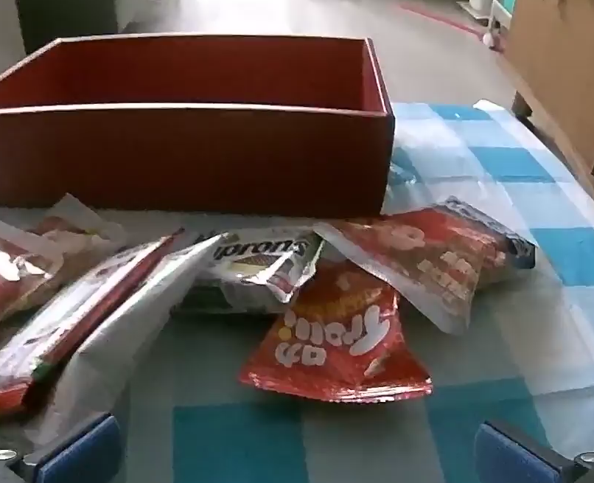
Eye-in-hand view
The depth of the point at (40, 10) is 93.3 centimetres.
